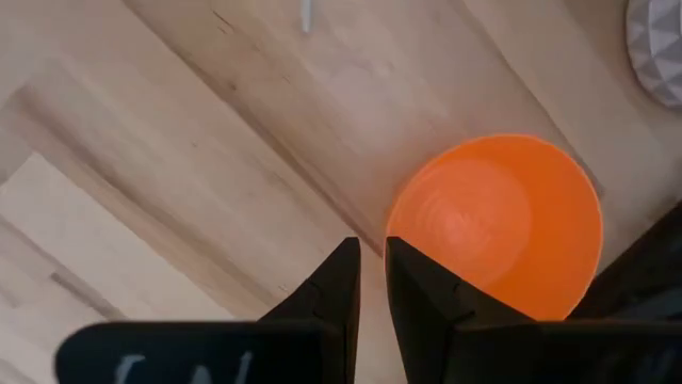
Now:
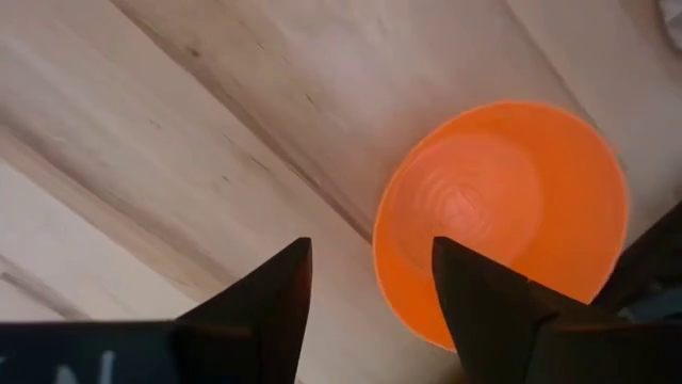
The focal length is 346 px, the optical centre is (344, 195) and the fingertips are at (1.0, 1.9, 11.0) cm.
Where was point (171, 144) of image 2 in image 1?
[207, 163]
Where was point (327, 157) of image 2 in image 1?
[341, 176]
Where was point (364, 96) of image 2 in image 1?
[375, 125]
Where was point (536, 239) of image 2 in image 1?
[526, 255]
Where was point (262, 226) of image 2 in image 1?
[282, 236]
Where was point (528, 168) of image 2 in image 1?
[518, 191]
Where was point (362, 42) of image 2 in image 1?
[374, 80]
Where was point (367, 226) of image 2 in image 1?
[375, 238]
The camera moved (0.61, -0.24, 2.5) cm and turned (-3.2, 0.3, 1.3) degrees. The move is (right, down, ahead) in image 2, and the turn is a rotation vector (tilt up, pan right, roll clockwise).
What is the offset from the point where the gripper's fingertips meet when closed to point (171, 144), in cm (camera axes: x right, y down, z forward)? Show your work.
In image 1: (207, 163)
Lens distortion: small
Corrected for the turn = (207, 163) rotated by (3.2, -0.3, -1.3) degrees = (203, 146)
Disparity in x = 203 − 171 = 32 px
Pixels from centre = 203 − 344 = -141 px
Depth = (focal length × move right − pixels from centre × move ahead) ÷ disparity = (346 × 0.61 − (-141) × 2.5) ÷ 32 = (211.06 − (-352.5)) ÷ 32 = 563.56 ÷ 32 = 17.6 cm
Right of the camera = (x − centre x) × depth ÷ focal length = (171 − 344) × 17.6 ÷ 346 = -8.8 cm
Down from the camera = (y − centre y) × depth ÷ focal length = (144 − 195) × 17.6 ÷ 346 = -2.6 cm
From the fingertips = (right, down, depth) − fingertips = (-8.8, -2.6, 17.6) − (1.0, 1.9, 11.0) = (-9.8, -4.5, 6.6) cm
Between the fingers? no
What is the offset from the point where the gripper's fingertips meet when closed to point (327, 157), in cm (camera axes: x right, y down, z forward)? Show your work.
In image 1: (341, 176)
Lens distortion: small
Corrected for the turn = (341, 176) rotated by (3.2, -0.3, -1.3) degrees = (339, 157)
Disparity in x = 339 − 327 = 12 px
Pixels from centre = 339 − 344 = -5 px
Depth = (focal length × move right − pixels from centre × move ahead) ÷ disparity = (346 × 0.61 − (-5) × 2.5) ÷ 12 = (211.06 − (-12.5)) ÷ 12 = 223.56 ÷ 12 = 18.6 cm
Right of the camera = (x − centre x) × depth ÷ focal length = (327 − 344) × 18.6 ÷ 346 = -0.9 cm
Down from the camera = (y − centre y) × depth ÷ focal length = (157 − 195) × 18.6 ÷ 346 = -2.0 cm
From the fingertips = (right, down, depth) − fingertips = (-0.9, -2.0, 18.6) − (1.0, 1.9, 11.0) = (-1.9, -3.9, 7.6) cm
Between the fingers? no
